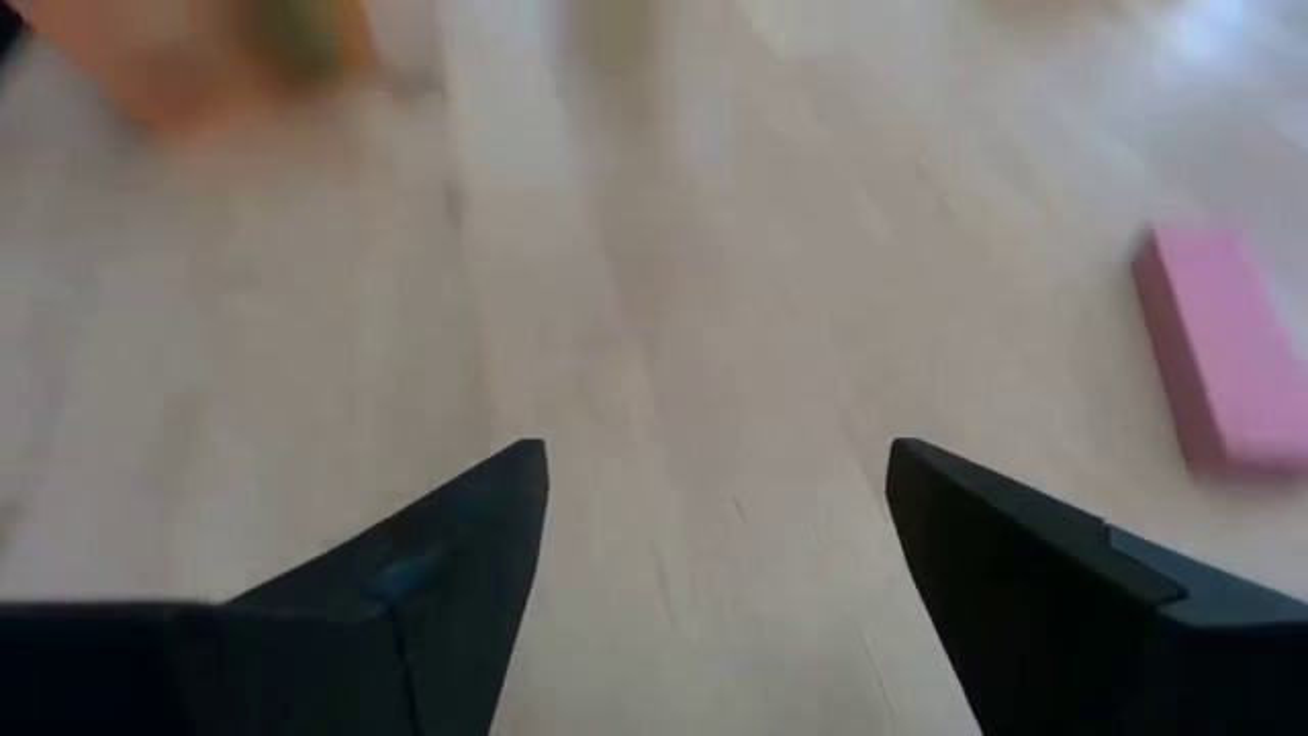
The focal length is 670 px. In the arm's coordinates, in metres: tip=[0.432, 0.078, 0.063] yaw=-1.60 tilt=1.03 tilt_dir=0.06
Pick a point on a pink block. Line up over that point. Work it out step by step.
Pink block: pixel (1229, 360)
Spot straight below the gripper: (736, 607)
Offset right in the picture ≈ 0.129 m
Offset up in the picture ≈ 0.053 m
Picture right, in the arm's axes = (cos(yaw), sin(yaw)) = (cos(-1.60), sin(-1.60)) = (-0.029, -1.000)
Picture up, in the arm's axes = (-sin(yaw), cos(yaw)) = (1.000, -0.029)
Move = offset right × picture right + offset up × picture up = 0.129 × (-0.029, -1.000) + 0.053 × (1.000, -0.029) = (0.049, -0.131) m
Goal = tip + move = (0.432, 0.078) + (0.049, -0.131) = (0.481, -0.053) m
Distance to move = √(0.049² + (-0.131)²) = 0.140 m
Lined up before the move (within 0.02 m)? 0.140 ≥ 0.02, so no
